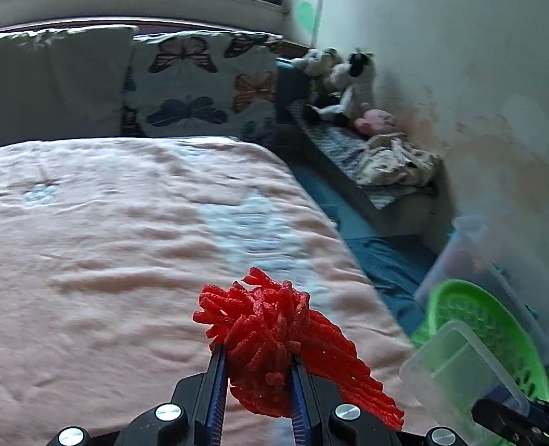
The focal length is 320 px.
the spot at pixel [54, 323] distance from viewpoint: 18 cm
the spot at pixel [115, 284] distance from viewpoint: 23 cm
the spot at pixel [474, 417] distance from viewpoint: 15 cm
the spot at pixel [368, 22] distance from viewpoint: 122 cm
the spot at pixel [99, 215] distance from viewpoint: 29 cm
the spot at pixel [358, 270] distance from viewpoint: 34 cm
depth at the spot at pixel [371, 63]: 115 cm
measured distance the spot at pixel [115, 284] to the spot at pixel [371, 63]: 127 cm
